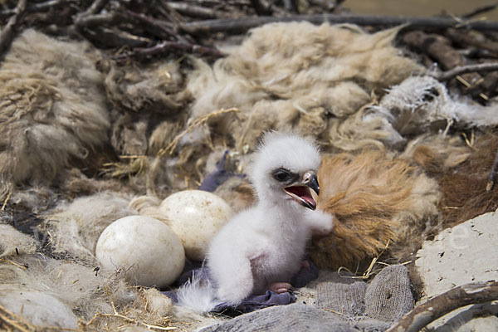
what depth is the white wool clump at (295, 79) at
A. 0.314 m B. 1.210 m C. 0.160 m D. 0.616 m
D

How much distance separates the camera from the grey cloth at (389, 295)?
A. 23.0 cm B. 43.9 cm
B

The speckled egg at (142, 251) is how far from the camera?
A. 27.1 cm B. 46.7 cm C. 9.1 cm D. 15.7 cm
B

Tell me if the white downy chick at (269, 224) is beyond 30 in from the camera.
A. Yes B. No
B

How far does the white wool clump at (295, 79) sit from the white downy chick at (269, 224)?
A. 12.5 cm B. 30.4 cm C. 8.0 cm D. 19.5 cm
D

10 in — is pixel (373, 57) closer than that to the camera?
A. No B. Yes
A

